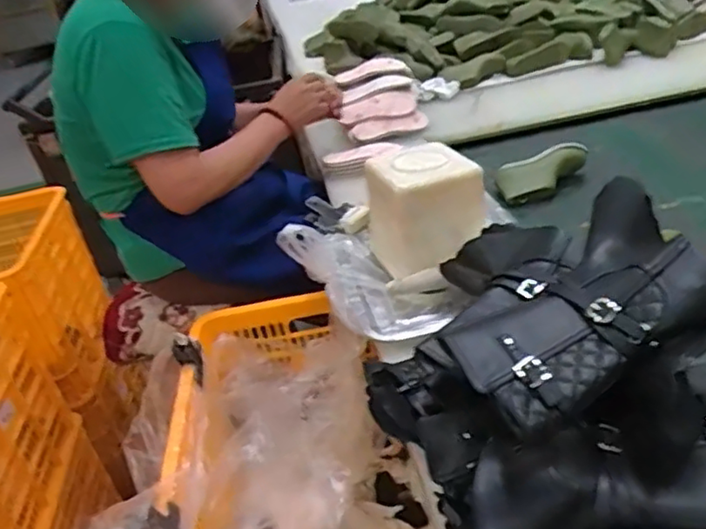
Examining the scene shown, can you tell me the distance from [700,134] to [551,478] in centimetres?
109.8

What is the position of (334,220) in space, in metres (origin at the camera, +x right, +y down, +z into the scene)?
(-0.031, -0.075, 1.090)

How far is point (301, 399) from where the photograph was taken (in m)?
1.088

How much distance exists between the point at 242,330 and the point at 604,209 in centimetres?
73.5

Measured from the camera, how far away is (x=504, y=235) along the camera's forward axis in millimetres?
735

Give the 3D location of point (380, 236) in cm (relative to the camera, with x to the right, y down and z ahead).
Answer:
(4.2, -4.3, 97.2)

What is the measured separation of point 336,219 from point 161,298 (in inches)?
16.88

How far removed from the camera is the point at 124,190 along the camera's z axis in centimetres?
112.9

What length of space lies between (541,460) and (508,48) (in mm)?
1415

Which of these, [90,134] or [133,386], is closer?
[90,134]

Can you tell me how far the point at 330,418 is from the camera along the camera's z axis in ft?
3.378

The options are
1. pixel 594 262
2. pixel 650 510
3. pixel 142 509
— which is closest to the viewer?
pixel 650 510

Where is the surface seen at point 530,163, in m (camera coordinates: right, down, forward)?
(0.347, -0.198, 1.252)

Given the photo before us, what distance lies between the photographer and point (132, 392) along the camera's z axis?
170.8 centimetres

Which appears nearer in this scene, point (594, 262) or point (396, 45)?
point (594, 262)

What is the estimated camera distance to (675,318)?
0.495 metres

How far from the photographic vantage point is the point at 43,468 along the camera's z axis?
1.220m

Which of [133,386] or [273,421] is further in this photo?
[133,386]

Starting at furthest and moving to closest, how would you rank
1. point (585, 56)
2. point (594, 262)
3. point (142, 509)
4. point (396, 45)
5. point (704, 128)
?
point (396, 45)
point (585, 56)
point (704, 128)
point (142, 509)
point (594, 262)

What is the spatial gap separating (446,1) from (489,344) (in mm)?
1681

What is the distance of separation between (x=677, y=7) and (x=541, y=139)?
0.868 m

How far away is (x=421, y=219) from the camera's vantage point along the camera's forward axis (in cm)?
88.4

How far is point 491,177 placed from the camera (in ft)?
4.422
